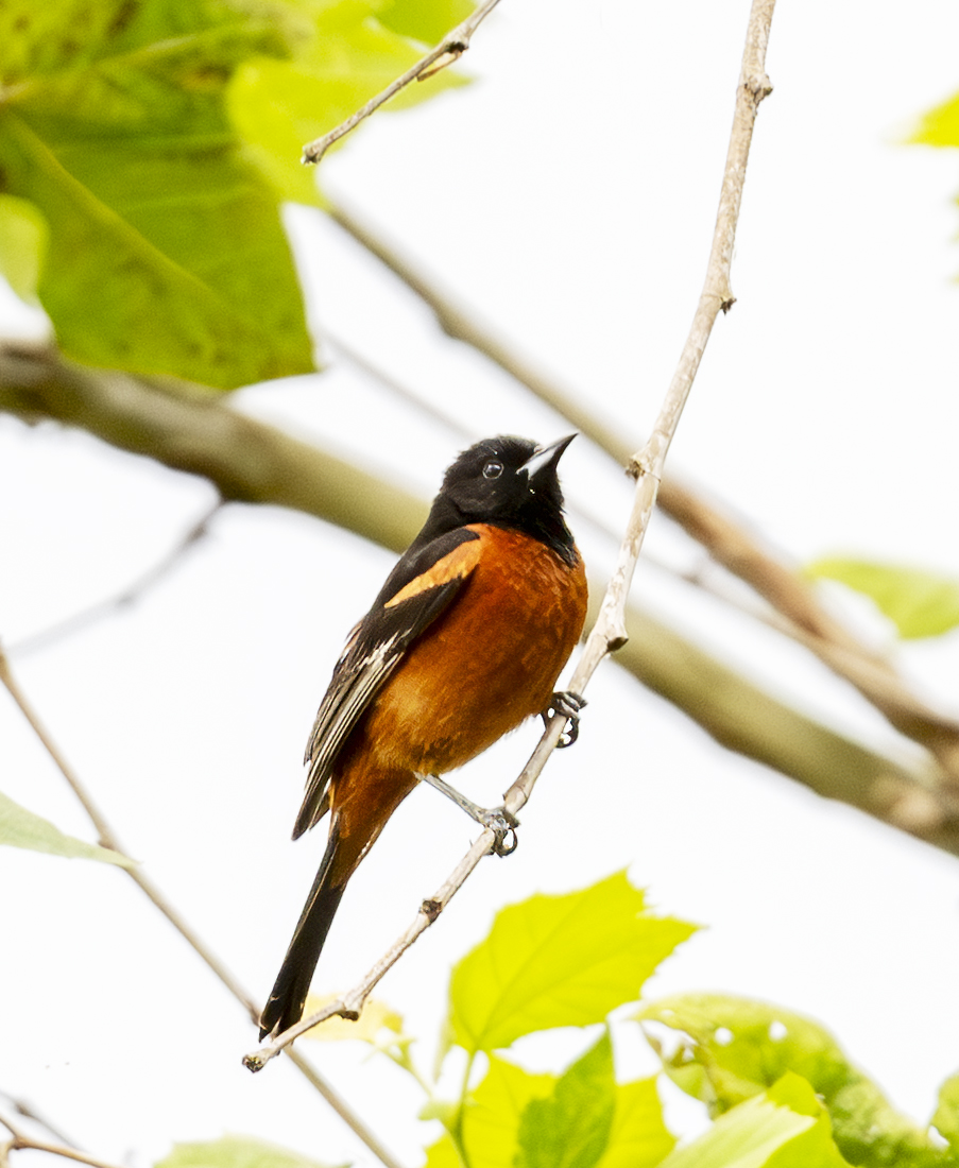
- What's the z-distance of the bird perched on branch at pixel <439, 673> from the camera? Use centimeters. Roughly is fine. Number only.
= 46
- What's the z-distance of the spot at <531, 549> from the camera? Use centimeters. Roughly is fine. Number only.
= 47
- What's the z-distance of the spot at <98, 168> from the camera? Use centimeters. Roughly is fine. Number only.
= 37
